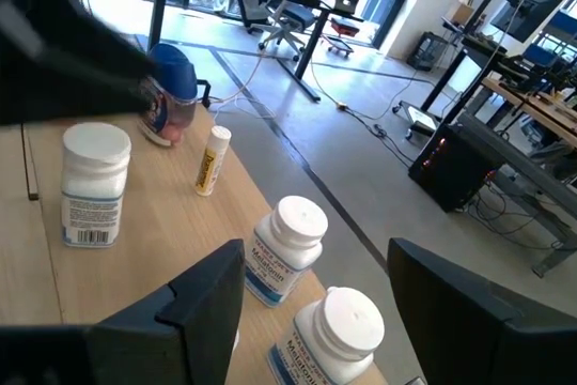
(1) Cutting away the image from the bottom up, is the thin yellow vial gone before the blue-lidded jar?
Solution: yes
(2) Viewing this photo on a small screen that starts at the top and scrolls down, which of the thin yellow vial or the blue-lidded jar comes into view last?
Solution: the thin yellow vial
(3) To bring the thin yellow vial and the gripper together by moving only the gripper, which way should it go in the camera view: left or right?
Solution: left
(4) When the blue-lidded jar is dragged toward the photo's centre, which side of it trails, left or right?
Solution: left
